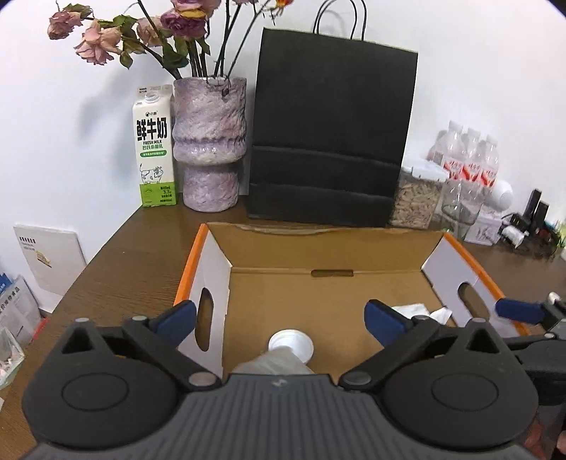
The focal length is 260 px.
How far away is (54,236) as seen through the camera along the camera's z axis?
0.65 metres

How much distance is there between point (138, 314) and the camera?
0.862 feet

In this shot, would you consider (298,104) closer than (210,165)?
Yes

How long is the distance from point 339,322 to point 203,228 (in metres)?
0.18

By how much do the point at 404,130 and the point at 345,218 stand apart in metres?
0.19

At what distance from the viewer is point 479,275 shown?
0.26 metres

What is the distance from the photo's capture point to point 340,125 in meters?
0.39

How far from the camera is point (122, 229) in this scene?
0.41 m

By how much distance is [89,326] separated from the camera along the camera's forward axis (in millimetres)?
75

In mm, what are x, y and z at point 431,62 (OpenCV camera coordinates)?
(315, -367, 395)

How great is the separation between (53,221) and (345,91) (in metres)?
0.92

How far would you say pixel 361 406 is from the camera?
0.161 ft

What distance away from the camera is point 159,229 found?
41.9cm

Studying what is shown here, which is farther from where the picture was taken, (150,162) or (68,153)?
(68,153)

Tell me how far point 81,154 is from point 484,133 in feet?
3.33

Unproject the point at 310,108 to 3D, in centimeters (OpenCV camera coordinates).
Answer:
(4.7, -20.2, 38.0)

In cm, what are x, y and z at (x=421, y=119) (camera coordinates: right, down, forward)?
(30.2, -25.2, 46.8)

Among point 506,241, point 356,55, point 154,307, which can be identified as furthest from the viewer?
point 506,241

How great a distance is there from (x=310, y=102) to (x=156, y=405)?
1.373ft

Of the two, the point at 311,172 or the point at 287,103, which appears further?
the point at 311,172

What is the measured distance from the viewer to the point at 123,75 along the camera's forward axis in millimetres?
429

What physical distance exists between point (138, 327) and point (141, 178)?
0.45 m

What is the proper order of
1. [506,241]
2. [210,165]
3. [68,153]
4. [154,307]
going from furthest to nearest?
1. [68,153]
2. [506,241]
3. [210,165]
4. [154,307]
